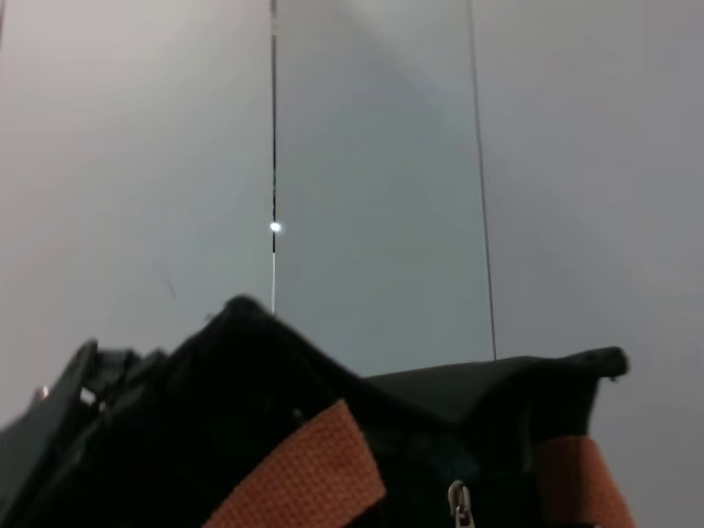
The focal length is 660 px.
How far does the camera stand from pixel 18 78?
0.73 m

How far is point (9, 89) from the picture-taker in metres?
0.72
